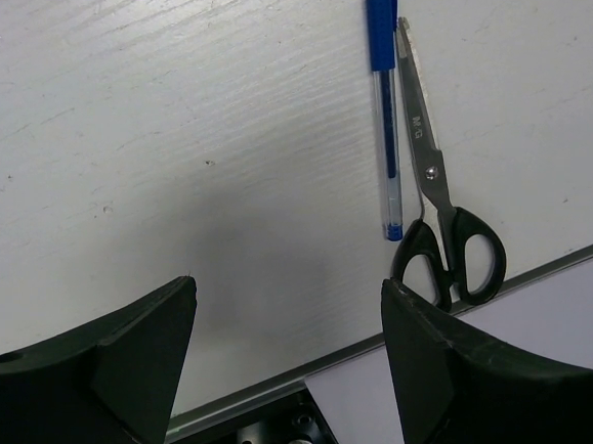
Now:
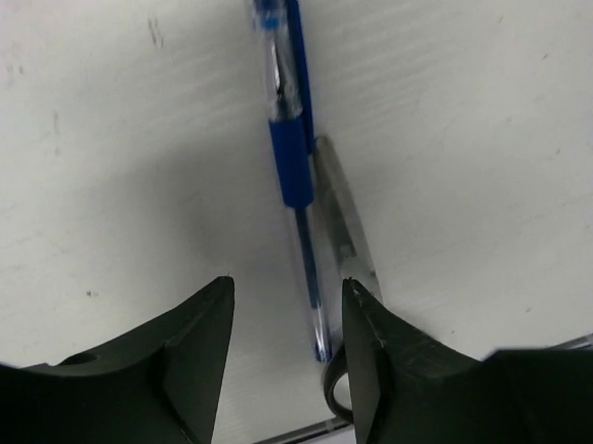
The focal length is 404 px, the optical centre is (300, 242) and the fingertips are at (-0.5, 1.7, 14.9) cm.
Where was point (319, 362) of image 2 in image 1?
[388, 241]
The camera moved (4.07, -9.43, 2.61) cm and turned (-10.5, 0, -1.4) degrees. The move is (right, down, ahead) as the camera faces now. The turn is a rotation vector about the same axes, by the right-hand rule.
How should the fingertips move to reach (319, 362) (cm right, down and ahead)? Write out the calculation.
In image 1: (388, 241)
Lens distortion: small
Corrected for the turn = (388, 241) rotated by (10.5, 0, 1.4) degrees = (390, 168)
Disparity in y = 168 - 362 = -194 px
Pixels from centre = 168 - 242 = -74 px
Depth = (focal length * move down - pixels from centre * move ahead) / disparity = (404 * (-9.43) - (-74) * 2.61) / (-194) = (-3809.72 - (-193.14)) / (-194) = -3616.58 / (-194) = 18.6 cm
Right of the camera = (x - centre x) * depth / focal length = (319 - 300) * 18.6 / 404 = 0.9 cm
Down from the camera = (y - centre y) * depth / focal length = (362 - 242) * 18.6 / 404 = 5.5 cm
Offset = (right, down, depth) - fingertips = (0.9, 5.5, 18.6) - (-0.5, 1.7, 14.9) = (1.4, 3.8, 3.7) cm
Would closing now pinch that exact spot? no
